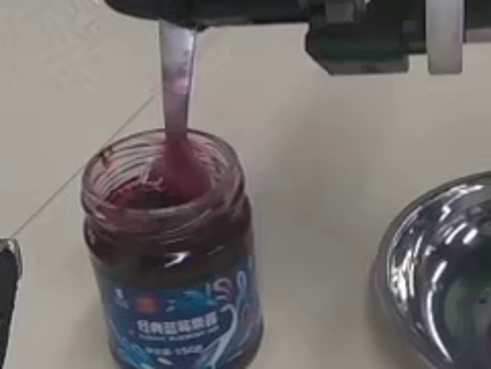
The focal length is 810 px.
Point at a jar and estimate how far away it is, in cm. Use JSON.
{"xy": [174, 259], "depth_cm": 25.4}
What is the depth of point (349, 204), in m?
0.370
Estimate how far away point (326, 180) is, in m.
0.387
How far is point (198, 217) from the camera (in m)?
0.253
